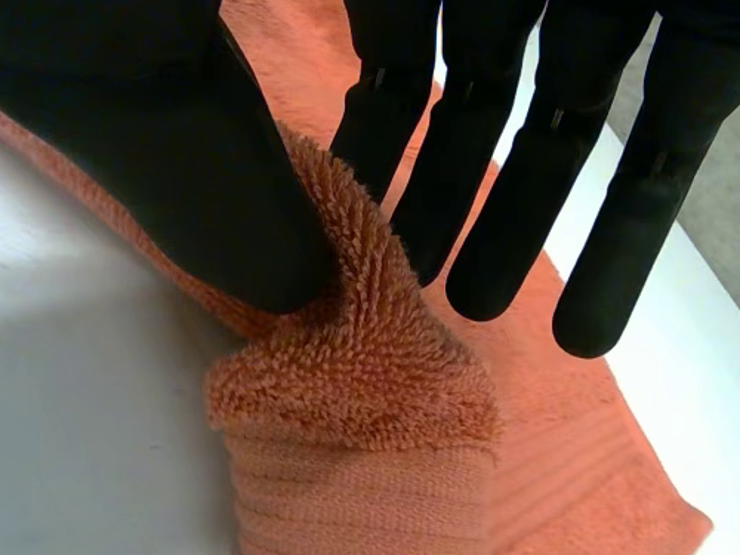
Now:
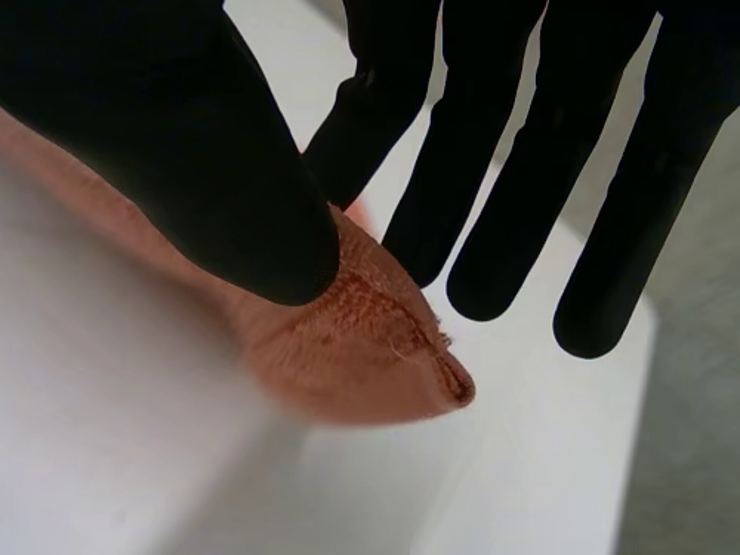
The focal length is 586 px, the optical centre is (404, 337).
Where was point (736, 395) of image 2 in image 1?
out of view
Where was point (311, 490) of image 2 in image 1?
out of view
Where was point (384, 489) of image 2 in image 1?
out of view
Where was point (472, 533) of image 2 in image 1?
out of view
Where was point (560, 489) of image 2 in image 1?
out of view
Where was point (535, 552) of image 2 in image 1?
out of view
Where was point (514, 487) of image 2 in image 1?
out of view
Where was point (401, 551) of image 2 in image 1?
out of view
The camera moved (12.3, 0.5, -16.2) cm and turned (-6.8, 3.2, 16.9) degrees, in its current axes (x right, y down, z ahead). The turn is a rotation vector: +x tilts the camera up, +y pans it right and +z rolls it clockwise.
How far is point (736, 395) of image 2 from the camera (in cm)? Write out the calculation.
Match in image 1: out of view, so can't triangulate
Estimated depth ≈ 78.3 cm
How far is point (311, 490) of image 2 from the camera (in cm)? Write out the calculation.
Match in image 1: out of view, so can't triangulate
Estimated depth ≈ 32.5 cm
